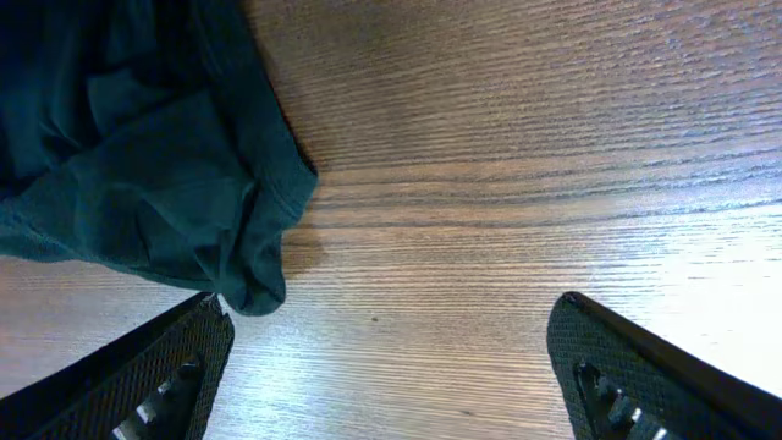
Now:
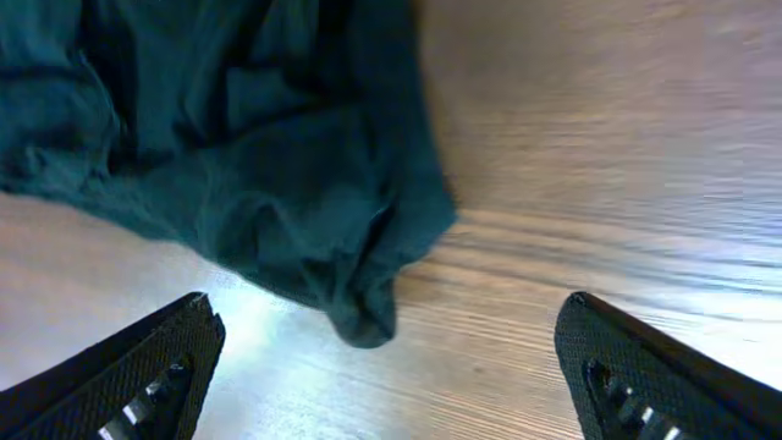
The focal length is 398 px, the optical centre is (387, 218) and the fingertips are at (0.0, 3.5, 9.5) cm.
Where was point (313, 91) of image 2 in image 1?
[167, 85]
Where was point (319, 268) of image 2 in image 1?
[210, 252]
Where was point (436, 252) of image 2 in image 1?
[312, 217]
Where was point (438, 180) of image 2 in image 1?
[293, 149]
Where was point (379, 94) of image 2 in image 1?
[227, 78]
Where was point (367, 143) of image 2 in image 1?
[222, 124]
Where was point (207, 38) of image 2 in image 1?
[57, 51]
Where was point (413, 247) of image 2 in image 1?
[283, 212]
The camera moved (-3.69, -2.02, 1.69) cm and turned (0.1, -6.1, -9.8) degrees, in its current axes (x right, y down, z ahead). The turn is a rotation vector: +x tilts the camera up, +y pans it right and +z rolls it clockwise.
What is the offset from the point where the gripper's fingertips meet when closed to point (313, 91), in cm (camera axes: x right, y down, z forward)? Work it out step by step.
Same point in image 1: (167, 85)
Lens distortion: small
Corrected for the turn = (167, 85) rotated by (-0.1, 6.1, 9.8) degrees = (243, 62)
Parallax in x = 243 - 313 = -70 px
Pixels from centre = 243 - 387 = -144 px
Depth = (focal length × move right - pixels from centre × move ahead) / parallax = (398 × (-3.69) - (-144) × 1.69) / (-70) = (-1468.62 - (-243.36)) / (-70) = -1225.26 / (-70) = 17.5 cm
Right of the camera = (x - centre x) × depth / focal length = (313 - 387) × 17.5 / 398 = -3.3 cm
Down from the camera = (y - centre y) × depth / focal length = (91 - 218) × 17.5 / 398 = -5.6 cm
Offset = (right, down, depth) - fingertips = (-3.3, -5.6, 17.5) - (0.0, 3.5, 9.5) = (-3.3, -9.1, 8.0) cm
Would the fingertips close on that exact spot? no
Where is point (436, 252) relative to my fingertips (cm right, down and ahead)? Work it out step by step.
Same point in image 1: (312, 217)
Lens distortion: small
Corrected for the turn = (312, 217) rotated by (-0.1, 6.1, 9.8) degrees = (356, 209)
Parallax in x = 356 - 436 = -80 px
Pixels from centre = 356 - 387 = -31 px
Depth = (focal length × move right - pixels from centre × move ahead) / parallax = (398 × (-3.69) - (-31) × 1.69) / (-80) = (-1468.62 - (-52.39)) / (-80) = -1416.23 / (-80) = 17.7 cm
Right of the camera = (x - centre x) × depth / focal length = (436 - 387) × 17.7 / 398 = 2.2 cm
Down from the camera = (y - centre y) × depth / focal length = (252 - 218) × 17.7 / 398 = 1.5 cm
Offset = (right, down, depth) - fingertips = (2.2, 1.5, 17.7) - (0.0, 3.5, 9.5) = (2.2, -2.0, 8.2) cm
Would the fingertips close on that exact spot? no
